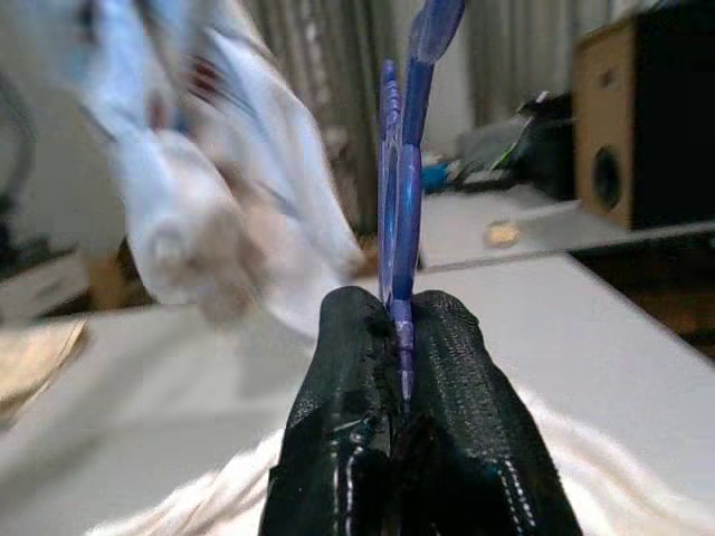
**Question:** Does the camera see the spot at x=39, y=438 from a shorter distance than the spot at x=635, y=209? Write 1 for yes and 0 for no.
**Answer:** 1

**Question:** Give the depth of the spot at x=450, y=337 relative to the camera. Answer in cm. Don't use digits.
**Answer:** Eight centimetres.

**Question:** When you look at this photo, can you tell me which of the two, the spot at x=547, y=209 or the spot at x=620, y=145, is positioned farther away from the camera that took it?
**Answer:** The spot at x=547, y=209.

